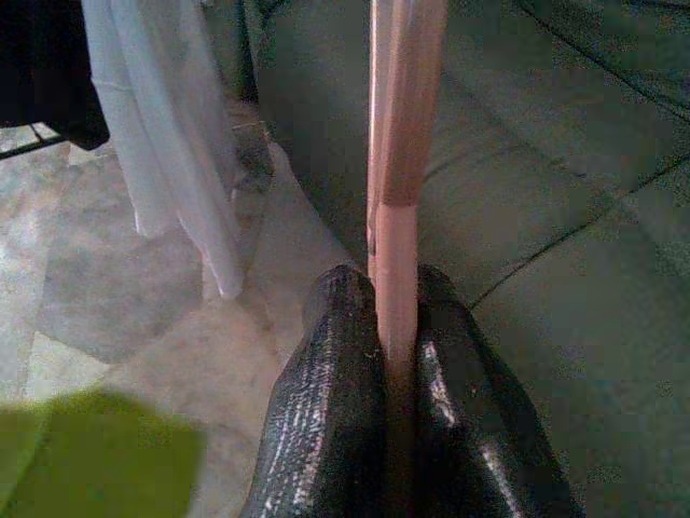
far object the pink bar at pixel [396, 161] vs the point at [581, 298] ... The point at [581, 298]
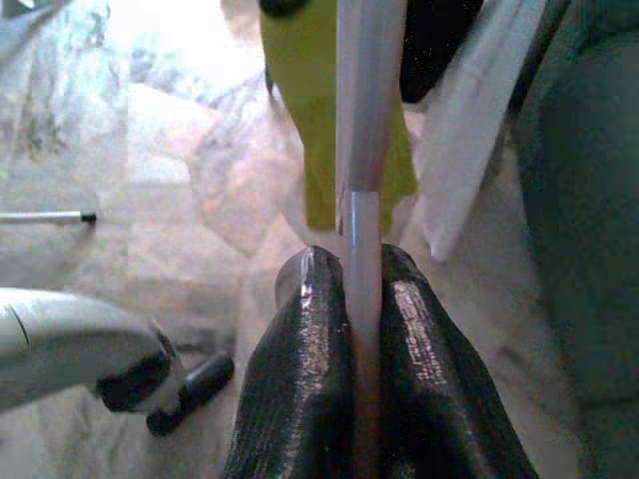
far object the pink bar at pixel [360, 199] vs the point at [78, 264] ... The point at [78, 264]
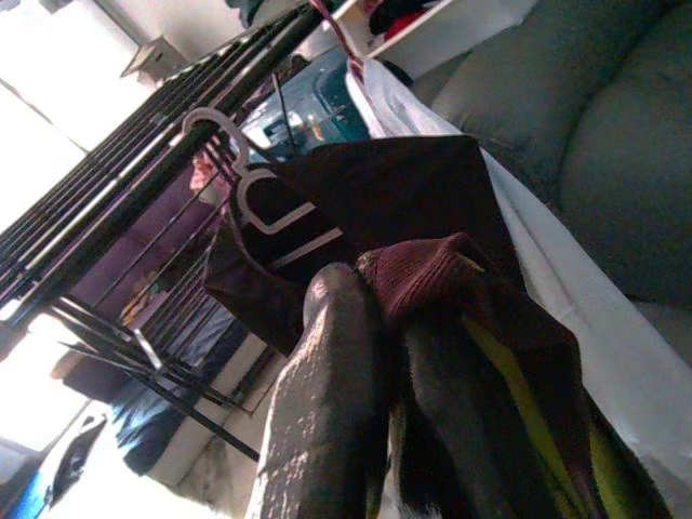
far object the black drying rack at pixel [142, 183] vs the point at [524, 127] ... The point at [524, 127]
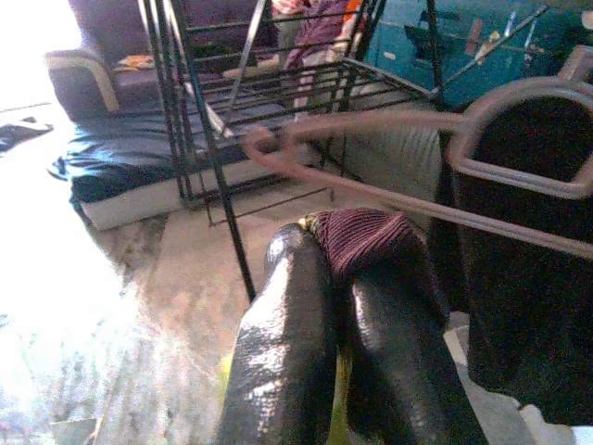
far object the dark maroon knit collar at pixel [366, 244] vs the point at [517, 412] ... The point at [517, 412]
